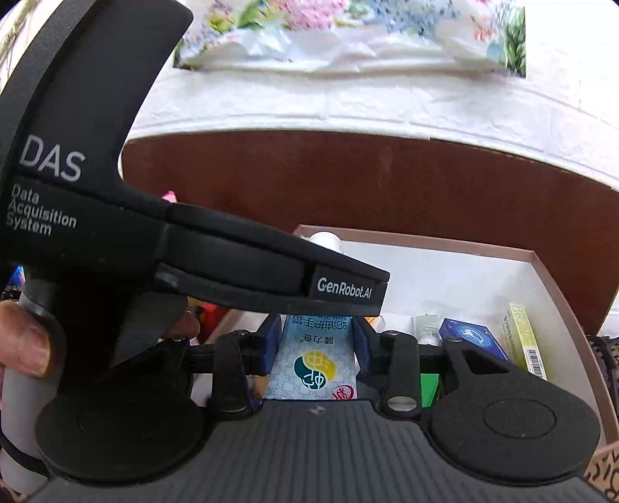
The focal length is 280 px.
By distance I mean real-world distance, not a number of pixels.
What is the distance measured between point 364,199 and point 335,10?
235 millimetres

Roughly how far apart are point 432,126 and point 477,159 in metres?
0.071

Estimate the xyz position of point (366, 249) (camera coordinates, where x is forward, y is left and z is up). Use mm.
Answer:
(351, -61, 1)

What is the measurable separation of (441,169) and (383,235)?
10.4 centimetres

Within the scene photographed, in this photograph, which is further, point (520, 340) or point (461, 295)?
point (461, 295)

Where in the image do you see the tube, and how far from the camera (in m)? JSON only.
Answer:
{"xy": [315, 372], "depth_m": 0.100}

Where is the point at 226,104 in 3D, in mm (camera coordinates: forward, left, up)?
(361, 129, 208)

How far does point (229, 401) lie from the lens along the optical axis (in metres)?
0.058

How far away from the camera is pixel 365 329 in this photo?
0.109 metres

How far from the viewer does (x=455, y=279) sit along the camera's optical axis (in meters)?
0.335

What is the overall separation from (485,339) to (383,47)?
1.089 feet

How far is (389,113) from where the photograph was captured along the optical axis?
1.047 ft

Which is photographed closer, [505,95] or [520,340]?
[520,340]

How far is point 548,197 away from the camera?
0.267 m

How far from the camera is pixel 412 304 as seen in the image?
14.58 inches

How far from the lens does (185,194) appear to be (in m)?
0.411

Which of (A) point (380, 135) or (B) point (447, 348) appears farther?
(A) point (380, 135)

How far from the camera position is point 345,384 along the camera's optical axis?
0.097 meters
